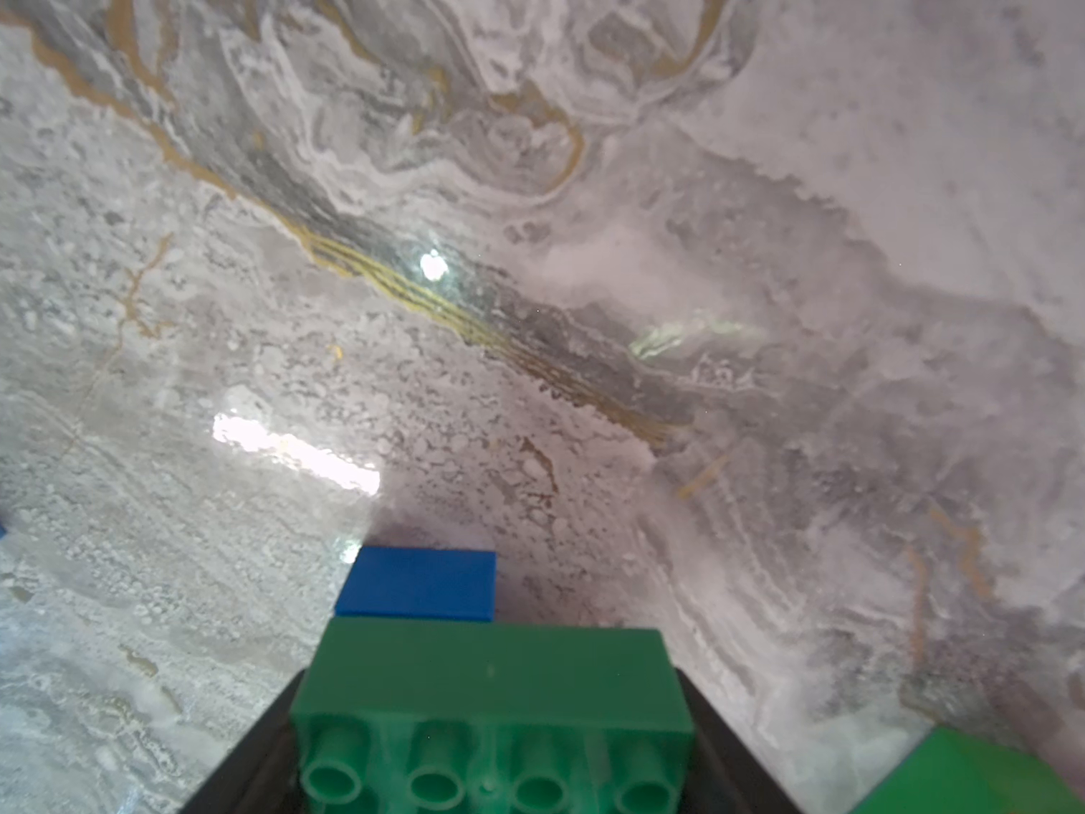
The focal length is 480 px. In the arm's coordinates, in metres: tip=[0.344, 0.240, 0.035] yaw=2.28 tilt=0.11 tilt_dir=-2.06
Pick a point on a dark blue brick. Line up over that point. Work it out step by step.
Dark blue brick: pixel (417, 592)
Spot straight below the gripper: (486, 697)
Gap right in the picture ~ -0.015 m
Gap up in the picture ~ 0.015 m
Picture right, in the arm's axes = (cos(yaw), sin(yaw)) = (cos(2.28), sin(2.28)) = (-0.651, 0.759)
Picture up, in the arm's axes = (-sin(yaw), cos(yaw)) = (-0.759, -0.651)
Move = gap right * picture right + gap up * picture up = -0.015 * (-0.651, 0.759) + 0.015 * (-0.759, -0.651) = (-0.002, -0.021) m
New position = tip + move = (0.344, 0.240) + (-0.002, -0.021) = (0.342, 0.219) m
Length of the move = sqrt((-0.002)**2 + (-0.021)**2) = 0.021 m
Lined up already (within 0.02 m)? 0.021 >= 0.02, so no
